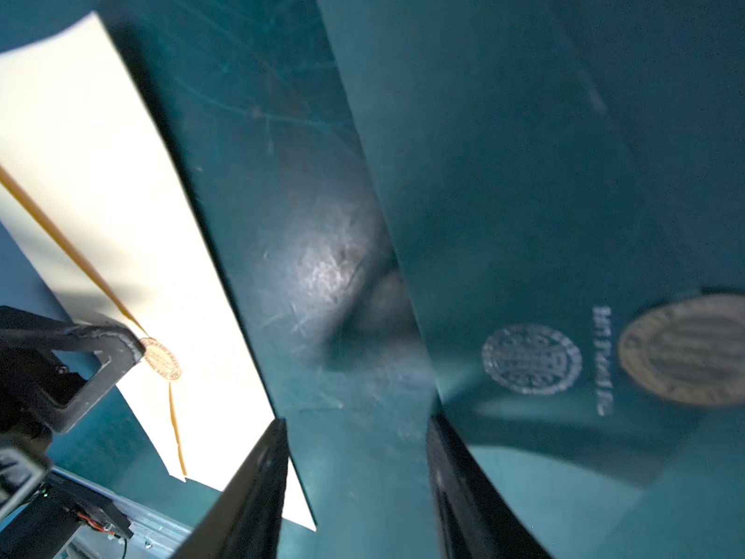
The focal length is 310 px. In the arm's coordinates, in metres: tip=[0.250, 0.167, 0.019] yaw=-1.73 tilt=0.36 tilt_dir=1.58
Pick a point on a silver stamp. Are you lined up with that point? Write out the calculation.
Silver stamp: at (531, 357)
Spot straight below the gripper: (366, 404)
Gap right in the picture ≈ 0.040 m
Gap up in the picture ≈ 0.036 m
Picture right, in the arm's axes = (cos(yaw), sin(yaw)) = (cos(-1.73), sin(-1.73)) = (-0.159, -0.987)
Picture up, in the arm's axes = (-sin(yaw), cos(yaw)) = (0.987, -0.159)
Move = gap right × picture right + gap up × picture up = 0.040 × (-0.159, -0.987) + 0.036 × (0.987, -0.159) = (0.029, -0.045) m
New position = tip + move = (0.250, 0.167) + (0.029, -0.045) = (0.279, 0.122) m
Distance to move = √(0.029² + (-0.045)²) = 0.054 m
Lined up (within 0.02 m)? 0.054 ≥ 0.02, so no
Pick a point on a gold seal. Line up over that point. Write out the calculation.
Gold seal: at (708, 350)
Spot straight below the gripper: (366, 404)
Gap right in the picture ≈ 0.067 m
Gap up in the picture ≈ 0.048 m
Picture right, in the arm's axes = (cos(yaw), sin(yaw)) = (cos(-1.73), sin(-1.73)) = (-0.159, -0.987)
Picture up, in the arm's axes = (-sin(yaw), cos(yaw)) = (0.987, -0.159)
Move = gap right × picture right + gap up × picture up = 0.067 × (-0.159, -0.987) + 0.048 × (0.987, -0.159) = (0.037, -0.074) m
New position = tip + move = (0.250, 0.167) + (0.037, -0.074) = (0.287, 0.093) m
Distance to move = √(0.037² + (-0.074)²) = 0.083 m
Lined up before moving (within 0.02 m)? 0.083 ≥ 0.02, so no
